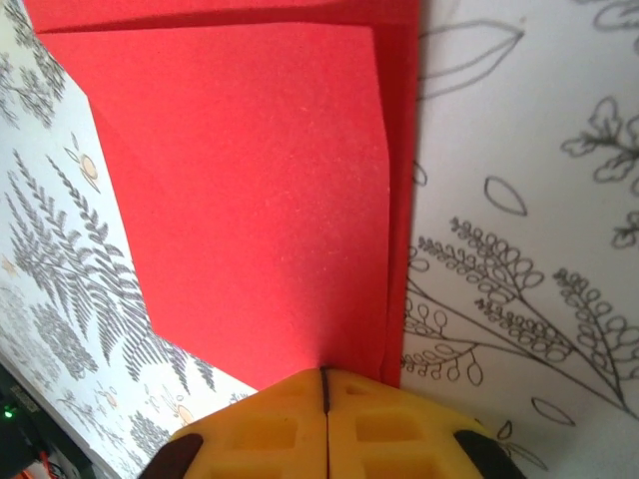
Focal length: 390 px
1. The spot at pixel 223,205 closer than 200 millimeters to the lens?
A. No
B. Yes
B
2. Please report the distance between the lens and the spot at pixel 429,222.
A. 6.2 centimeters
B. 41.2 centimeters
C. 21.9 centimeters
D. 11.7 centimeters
A
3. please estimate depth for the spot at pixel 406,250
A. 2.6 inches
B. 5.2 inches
A
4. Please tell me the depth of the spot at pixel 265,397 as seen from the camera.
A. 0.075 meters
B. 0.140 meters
A
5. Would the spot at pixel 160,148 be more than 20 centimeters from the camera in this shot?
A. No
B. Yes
A
